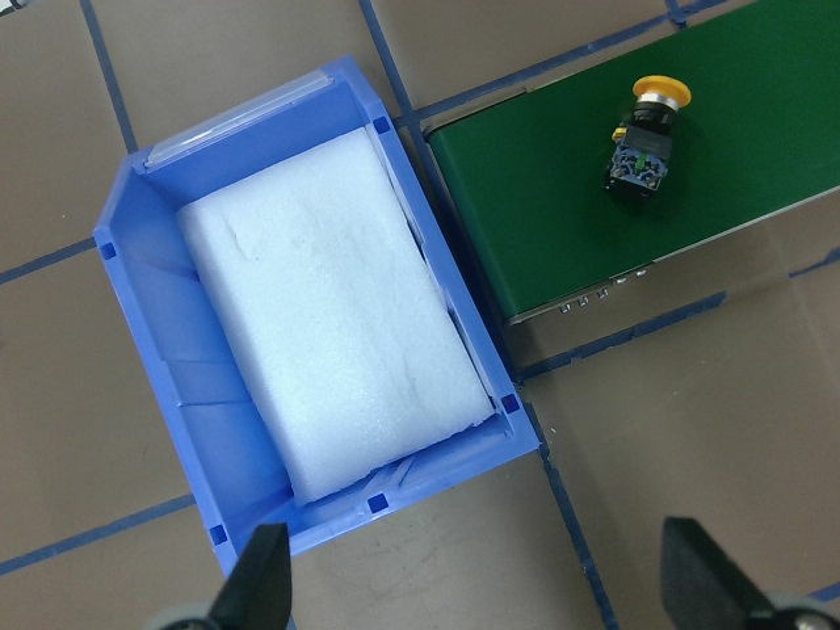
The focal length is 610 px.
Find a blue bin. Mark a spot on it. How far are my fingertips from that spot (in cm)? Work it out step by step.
Where the fingertips would meet: at (470, 535), depth ≈ 16.0 cm
Blue bin: at (234, 469), depth ≈ 40.0 cm
Ahead = object depth - fingertip depth = 40.0 - 16.0 = 24.0 cm
Right of the fingertips ≈ -13.8 cm
Down from the fingertips ≈ 4.4 cm
Total distance = √(ahead² + right² + down²) = √(24.0² + (-13.8)² + 4.4²) = 28.0 cm
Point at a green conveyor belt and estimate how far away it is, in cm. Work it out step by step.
Location: (756, 137)
Edge pixels: (627, 54), (704, 240)
Apparent span = √((704 - 627)² + (240 - 54)²) = 201 px
Actual span ≈ 14.7 cm
Depth = focal length × actual span / apparent span = 610 × 14.7 / 201 = 44.6 cm
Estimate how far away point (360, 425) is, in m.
0.455
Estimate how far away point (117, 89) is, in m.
0.539
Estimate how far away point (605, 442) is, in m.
0.482
